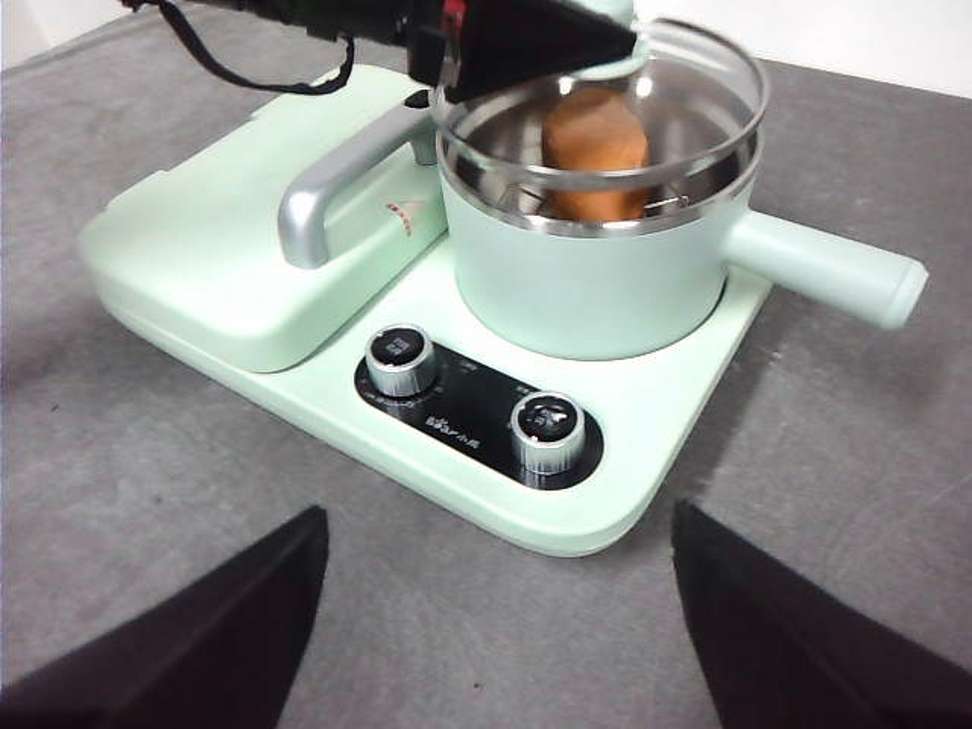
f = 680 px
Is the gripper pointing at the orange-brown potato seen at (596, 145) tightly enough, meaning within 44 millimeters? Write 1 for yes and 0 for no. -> 0
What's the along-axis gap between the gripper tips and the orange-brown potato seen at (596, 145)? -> 246 millimeters
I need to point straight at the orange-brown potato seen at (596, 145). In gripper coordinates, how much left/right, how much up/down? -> right: 47 millimeters; up: 50 millimeters
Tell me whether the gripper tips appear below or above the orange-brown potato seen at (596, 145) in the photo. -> below
